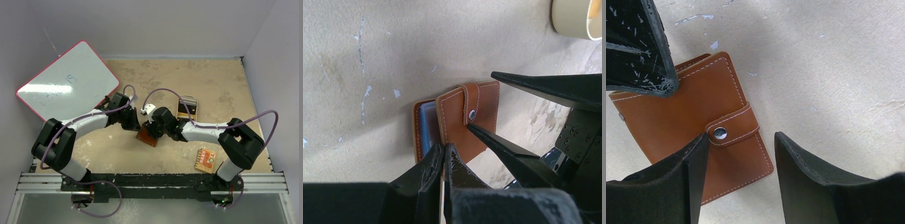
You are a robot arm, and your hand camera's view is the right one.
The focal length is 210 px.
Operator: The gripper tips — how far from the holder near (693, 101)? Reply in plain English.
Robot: approx 1.6 in
